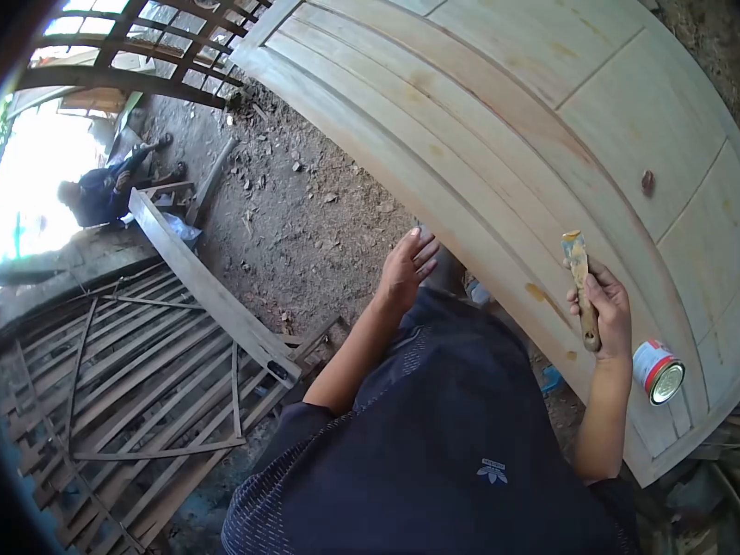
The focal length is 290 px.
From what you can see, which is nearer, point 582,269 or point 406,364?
point 582,269

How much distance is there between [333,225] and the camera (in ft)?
4.882

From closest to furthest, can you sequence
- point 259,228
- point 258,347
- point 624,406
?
point 624,406
point 258,347
point 259,228

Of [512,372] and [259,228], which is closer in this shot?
[512,372]

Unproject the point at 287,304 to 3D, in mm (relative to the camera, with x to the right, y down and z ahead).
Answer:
(-518, 164, 1715)

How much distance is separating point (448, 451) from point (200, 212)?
86.96 inches

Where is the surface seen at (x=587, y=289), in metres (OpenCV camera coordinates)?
(0.269, 0.012, 0.279)

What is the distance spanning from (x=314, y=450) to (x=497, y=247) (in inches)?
16.98

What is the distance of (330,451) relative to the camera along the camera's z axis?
218mm

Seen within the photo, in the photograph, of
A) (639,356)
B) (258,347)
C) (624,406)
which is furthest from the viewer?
(258,347)

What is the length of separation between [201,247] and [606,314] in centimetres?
237.2

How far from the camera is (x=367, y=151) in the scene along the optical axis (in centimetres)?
50.3

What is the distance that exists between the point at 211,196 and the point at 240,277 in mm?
632

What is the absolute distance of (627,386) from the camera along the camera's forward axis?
0.241 metres

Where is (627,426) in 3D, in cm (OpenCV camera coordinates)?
(61.9, 36.6, 40.0)

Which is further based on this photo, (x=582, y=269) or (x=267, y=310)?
(x=267, y=310)

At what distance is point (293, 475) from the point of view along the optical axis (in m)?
0.187

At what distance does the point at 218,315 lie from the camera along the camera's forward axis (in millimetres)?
1277

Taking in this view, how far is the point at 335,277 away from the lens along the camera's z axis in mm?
1567

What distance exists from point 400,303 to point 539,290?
261 mm

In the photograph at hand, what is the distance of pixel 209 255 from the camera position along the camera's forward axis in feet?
6.577

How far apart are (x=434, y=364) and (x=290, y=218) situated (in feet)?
4.707

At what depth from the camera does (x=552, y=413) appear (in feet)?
4.069
